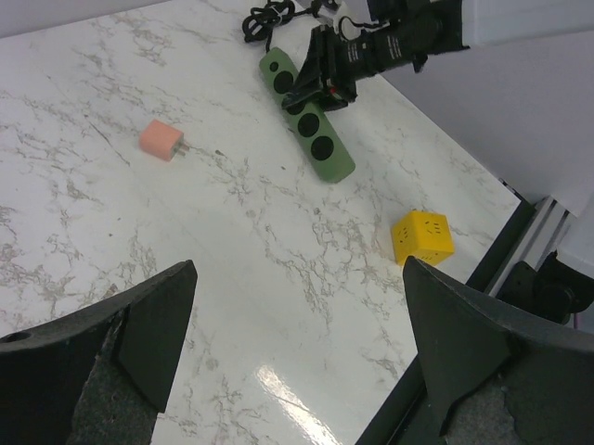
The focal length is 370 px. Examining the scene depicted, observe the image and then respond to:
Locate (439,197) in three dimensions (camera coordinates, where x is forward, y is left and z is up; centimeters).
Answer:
(61.5, -23.2, 4.6)

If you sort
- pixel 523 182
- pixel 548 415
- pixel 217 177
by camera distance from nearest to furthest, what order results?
pixel 548 415
pixel 217 177
pixel 523 182

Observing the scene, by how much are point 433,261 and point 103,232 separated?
0.429 metres

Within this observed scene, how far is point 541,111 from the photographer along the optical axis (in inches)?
25.37

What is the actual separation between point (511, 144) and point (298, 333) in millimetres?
577

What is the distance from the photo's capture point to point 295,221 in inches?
19.86

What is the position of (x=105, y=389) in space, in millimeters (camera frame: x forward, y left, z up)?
(82, 45, -38)

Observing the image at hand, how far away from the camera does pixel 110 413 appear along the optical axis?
0.277ft

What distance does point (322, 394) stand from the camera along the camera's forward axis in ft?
1.329

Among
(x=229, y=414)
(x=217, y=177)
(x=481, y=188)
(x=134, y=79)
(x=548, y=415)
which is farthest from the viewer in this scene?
(x=481, y=188)

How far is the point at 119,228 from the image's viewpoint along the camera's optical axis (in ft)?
1.395

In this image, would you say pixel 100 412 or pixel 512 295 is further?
pixel 512 295

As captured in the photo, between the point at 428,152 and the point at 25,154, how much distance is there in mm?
610

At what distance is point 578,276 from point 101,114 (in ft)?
2.068

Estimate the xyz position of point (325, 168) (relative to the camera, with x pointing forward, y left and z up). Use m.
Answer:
(0.530, -0.033, 0.081)

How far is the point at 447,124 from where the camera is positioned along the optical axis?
74.3 centimetres

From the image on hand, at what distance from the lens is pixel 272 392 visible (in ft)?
1.282

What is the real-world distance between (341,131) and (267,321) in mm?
351

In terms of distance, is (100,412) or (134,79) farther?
(134,79)

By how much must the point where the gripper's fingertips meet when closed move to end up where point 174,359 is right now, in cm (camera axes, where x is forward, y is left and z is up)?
(-2.3, 4.3, -2.9)

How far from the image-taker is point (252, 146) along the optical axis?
546 mm

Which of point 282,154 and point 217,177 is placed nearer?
point 217,177

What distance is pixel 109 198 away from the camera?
1.442 ft

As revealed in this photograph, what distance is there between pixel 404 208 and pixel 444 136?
22.0cm

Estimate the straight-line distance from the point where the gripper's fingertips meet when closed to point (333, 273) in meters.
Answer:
0.340

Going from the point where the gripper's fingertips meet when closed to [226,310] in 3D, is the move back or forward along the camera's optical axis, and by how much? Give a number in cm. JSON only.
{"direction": "forward", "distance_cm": 26.9}

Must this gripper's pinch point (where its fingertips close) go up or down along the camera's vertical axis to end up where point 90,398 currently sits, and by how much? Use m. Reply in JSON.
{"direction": "down", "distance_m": 0.019}
